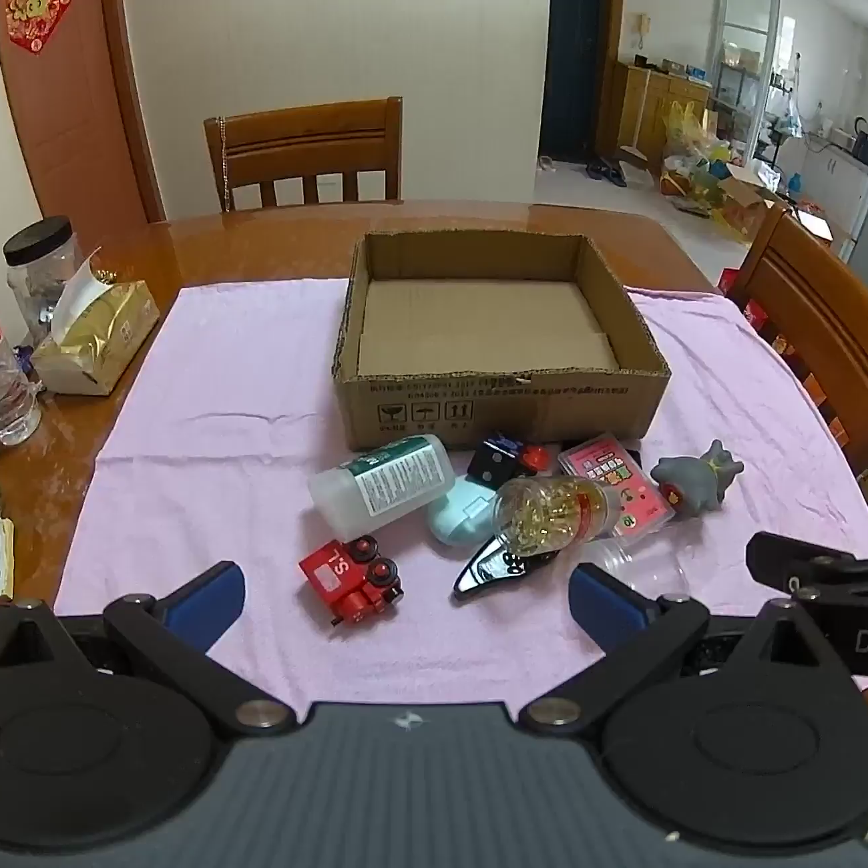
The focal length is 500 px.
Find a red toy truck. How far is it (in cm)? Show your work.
Position in the image: (355, 583)
Opposite edges: (333, 540), (373, 610)
Size in the image = √((373 − 333)² + (610 − 540)²) = 81 px
True size ≈ 5.1 cm
Distance from the camera = focal length × true size / size in the image = 500 × 5.1 / 81 = 31.5 cm
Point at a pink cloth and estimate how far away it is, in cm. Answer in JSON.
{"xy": [230, 417], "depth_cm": 41.6}
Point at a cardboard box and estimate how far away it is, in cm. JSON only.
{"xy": [471, 336], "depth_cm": 46.4}
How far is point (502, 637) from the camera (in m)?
0.296
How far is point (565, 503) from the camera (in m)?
0.285
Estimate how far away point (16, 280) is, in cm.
41.3
